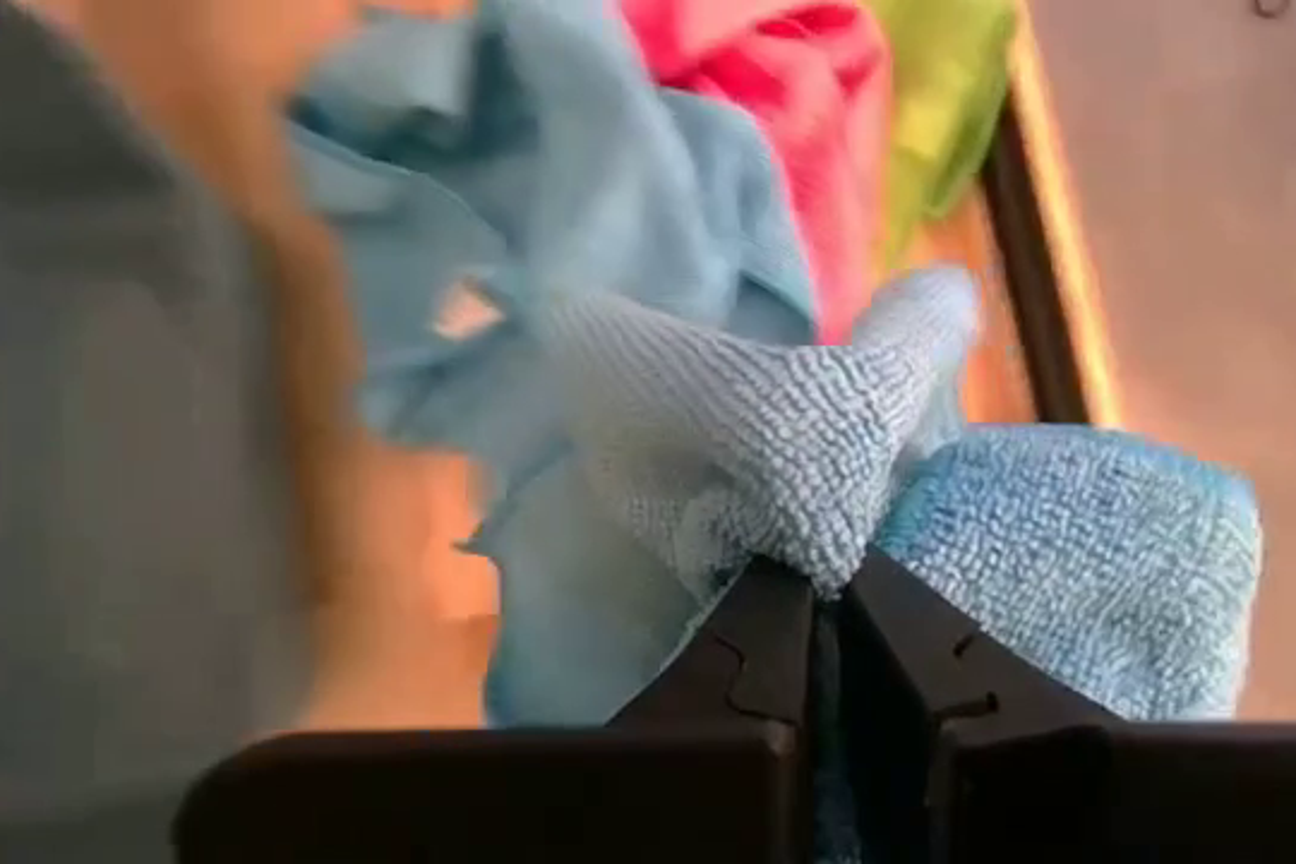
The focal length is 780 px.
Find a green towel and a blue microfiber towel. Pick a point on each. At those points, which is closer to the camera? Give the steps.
Green towel: at (932, 166), depth: about 34.0 cm
Blue microfiber towel: at (522, 178), depth: about 27.5 cm
Comparison: 27.5 < 34.0
Closer: blue microfiber towel
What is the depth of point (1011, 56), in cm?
34.2
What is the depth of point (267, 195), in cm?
32.9
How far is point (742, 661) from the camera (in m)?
0.07
